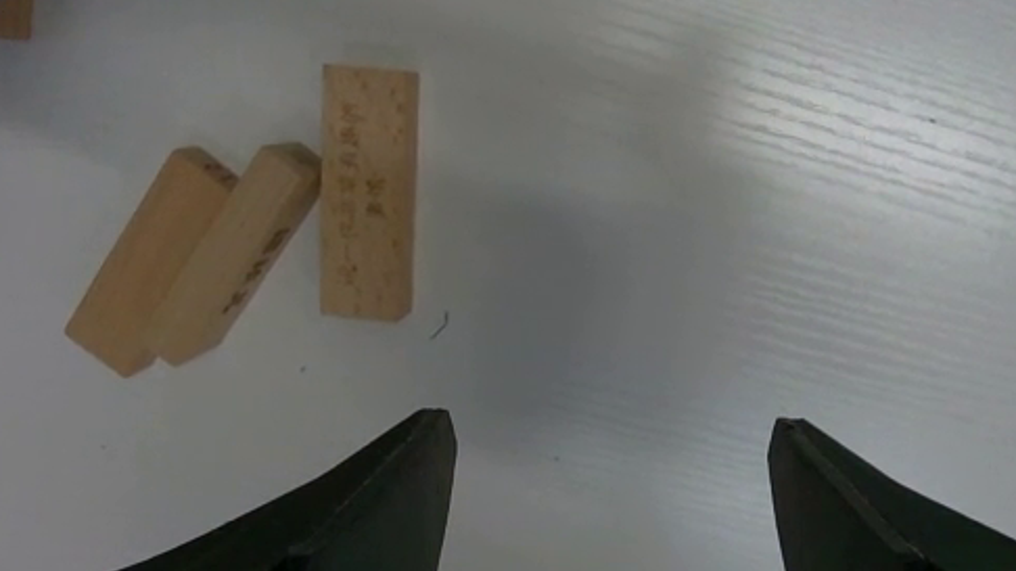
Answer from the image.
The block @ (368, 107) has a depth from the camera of 24 cm.
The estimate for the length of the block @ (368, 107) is 7 cm.
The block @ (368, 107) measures 3 cm across.
